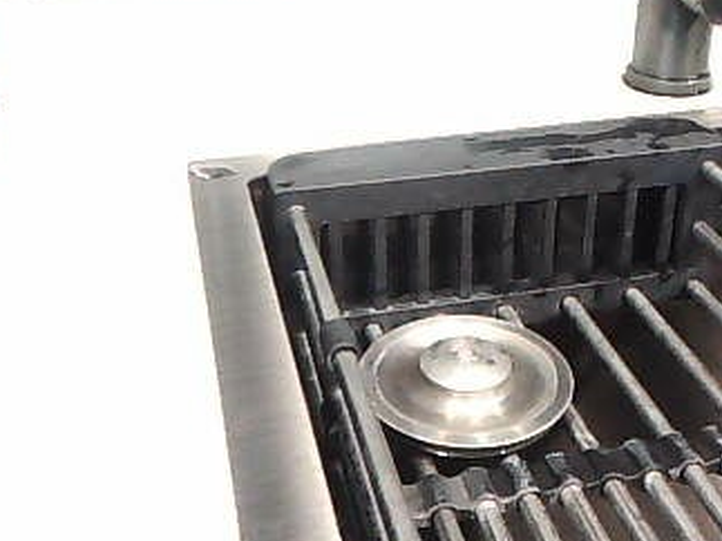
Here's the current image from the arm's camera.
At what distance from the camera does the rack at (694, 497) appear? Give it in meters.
0.373 m.

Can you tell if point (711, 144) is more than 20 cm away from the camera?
Yes.

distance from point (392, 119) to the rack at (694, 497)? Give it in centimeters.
23.3 cm.

